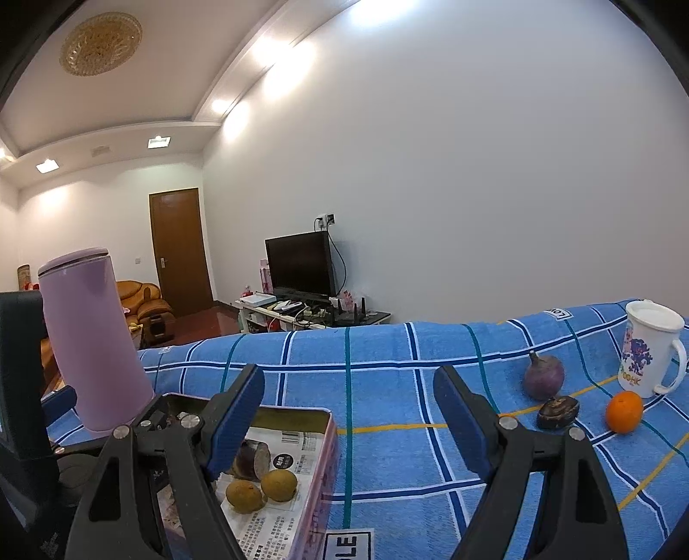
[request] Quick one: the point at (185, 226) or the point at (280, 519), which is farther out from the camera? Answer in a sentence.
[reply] In this photo, of the point at (280, 519) and the point at (185, 226), the more distant one is the point at (185, 226).
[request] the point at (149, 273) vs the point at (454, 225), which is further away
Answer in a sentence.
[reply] Ranking the point at (149, 273) and the point at (454, 225) by depth, the farther comes out as the point at (149, 273).
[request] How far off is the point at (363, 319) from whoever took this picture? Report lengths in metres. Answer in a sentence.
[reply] The depth at the point at (363, 319) is 1.56 m.
